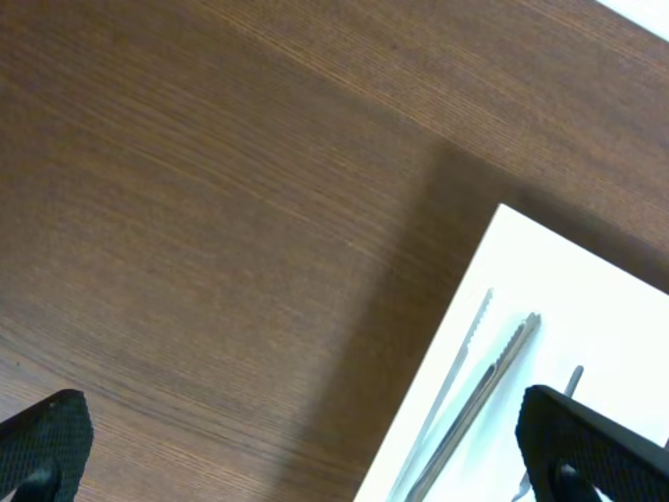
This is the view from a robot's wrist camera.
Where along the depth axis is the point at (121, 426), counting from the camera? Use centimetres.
30.2 cm
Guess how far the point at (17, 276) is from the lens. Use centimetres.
28.9 cm
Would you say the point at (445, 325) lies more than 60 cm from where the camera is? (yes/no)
no
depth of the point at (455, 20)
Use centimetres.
33.8 cm
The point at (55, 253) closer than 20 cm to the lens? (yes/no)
no
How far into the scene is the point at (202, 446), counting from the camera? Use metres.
0.312 m
